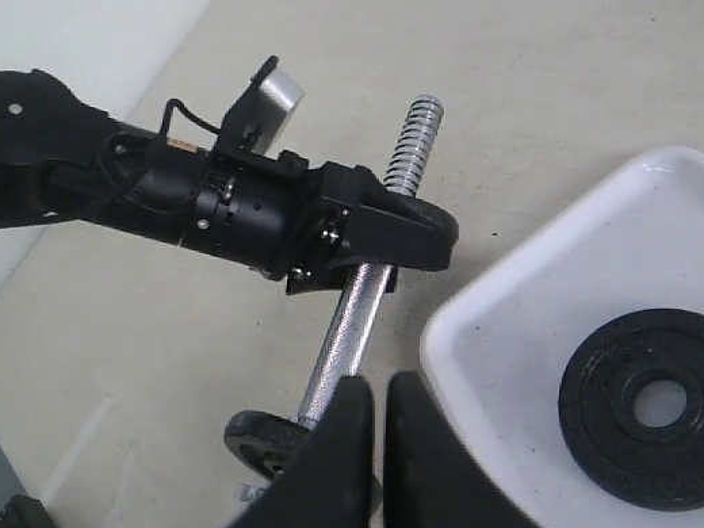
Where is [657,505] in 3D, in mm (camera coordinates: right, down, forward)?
(131, 103, 286)

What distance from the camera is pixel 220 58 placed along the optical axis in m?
0.894

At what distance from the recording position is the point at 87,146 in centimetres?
32.6

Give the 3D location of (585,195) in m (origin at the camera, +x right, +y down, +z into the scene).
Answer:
(0.139, -0.041, 0.392)

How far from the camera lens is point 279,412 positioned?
473mm

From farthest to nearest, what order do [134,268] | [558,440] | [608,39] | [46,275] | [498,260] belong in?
1. [46,275]
2. [134,268]
3. [608,39]
4. [498,260]
5. [558,440]

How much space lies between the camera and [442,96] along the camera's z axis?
0.553 metres

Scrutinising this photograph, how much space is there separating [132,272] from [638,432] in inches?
21.89

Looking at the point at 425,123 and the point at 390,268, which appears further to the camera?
the point at 425,123

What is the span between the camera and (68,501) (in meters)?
0.569

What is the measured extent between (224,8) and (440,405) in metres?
0.792

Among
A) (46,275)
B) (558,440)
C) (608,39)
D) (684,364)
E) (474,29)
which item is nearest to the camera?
(684,364)

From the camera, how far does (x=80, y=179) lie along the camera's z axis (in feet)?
1.074

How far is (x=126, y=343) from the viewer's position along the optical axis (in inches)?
25.53

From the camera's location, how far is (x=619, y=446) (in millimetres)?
305

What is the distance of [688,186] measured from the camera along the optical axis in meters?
0.365

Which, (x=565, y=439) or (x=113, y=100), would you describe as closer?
(x=565, y=439)

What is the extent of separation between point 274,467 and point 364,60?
17.77 inches

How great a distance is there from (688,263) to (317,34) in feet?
1.764

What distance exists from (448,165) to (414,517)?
44.2cm

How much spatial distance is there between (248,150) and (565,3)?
0.318m

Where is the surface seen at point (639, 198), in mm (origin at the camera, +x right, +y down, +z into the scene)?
(167, -38, 381)
